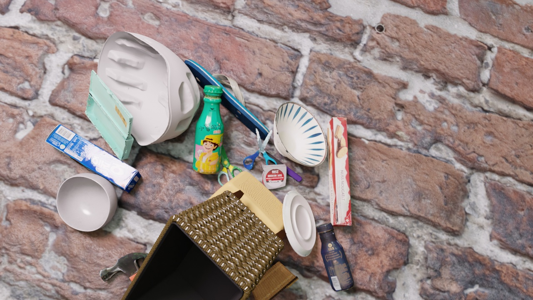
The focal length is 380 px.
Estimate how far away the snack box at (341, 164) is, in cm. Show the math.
Edge pixels: (336, 117), (341, 226)
Physical size ≈ 27.8 cm
Apparent size = sqrt((341 - 336)^2 + (226 - 117)^2) = 109 px
Distance from the camera = focal length * physical size / apparent size = 380 * 27.8 / 109 = 96.9 cm
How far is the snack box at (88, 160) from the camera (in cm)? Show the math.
Edge pixels: (51, 132), (136, 184)
Physical size ≈ 24.1 cm
Apparent size = sqrt((136 - 51)^2 + (184 - 132)^2) = 100 px
Distance from the camera = focal length * physical size / apparent size = 380 * 24.1 / 100 = 91.6 cm
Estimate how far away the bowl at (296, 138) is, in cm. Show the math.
Edge pixels: (300, 104), (301, 164)
Physical size ≈ 15.1 cm
Apparent size = sqrt((301 - 300)^2 + (164 - 104)^2) = 60 px
Distance from the camera = focal length * physical size / apparent size = 380 * 15.1 / 60 = 95.6 cm
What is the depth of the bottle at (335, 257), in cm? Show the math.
Edge pixels: (324, 223), (345, 290)
Physical size ≈ 17.1 cm
Apparent size = sqrt((345 - 324)^2 + (290 - 223)^2) = 70 px
Distance from the camera = focal length * physical size / apparent size = 380 * 17.1 / 70 = 92.8 cm
